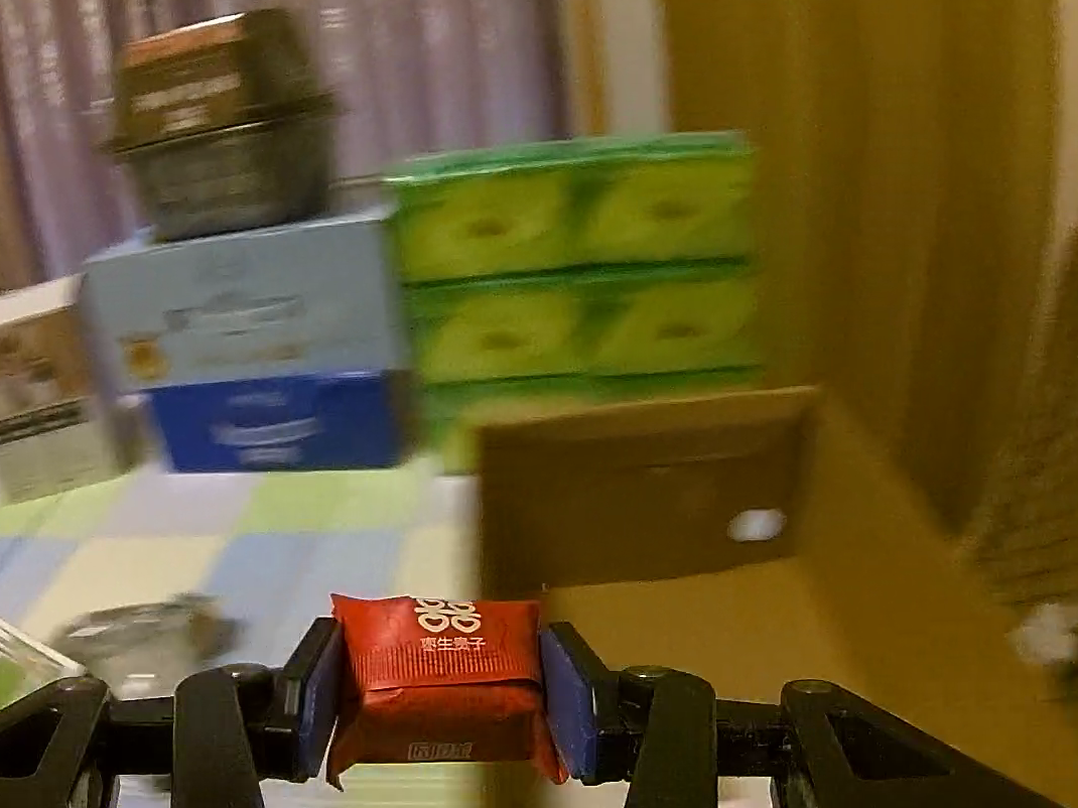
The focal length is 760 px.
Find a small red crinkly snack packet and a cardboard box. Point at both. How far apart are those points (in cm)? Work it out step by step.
Small red crinkly snack packet: at (441, 682), depth ~ 12.7 cm
Cardboard box: at (284, 299), depth ~ 58.0 cm
Gap in the image plane ~ 20.5 cm
Depth gap = 58.0 - 12.7 = 45.3 cm
Straight-line distance = sqrt(gap in the image plane**2 + depth gap**2) = sqrt(20.5**2 + 45.3**2) = 49.7 cm
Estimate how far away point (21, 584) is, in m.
0.559
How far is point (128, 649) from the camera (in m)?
0.416
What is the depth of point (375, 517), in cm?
58.8
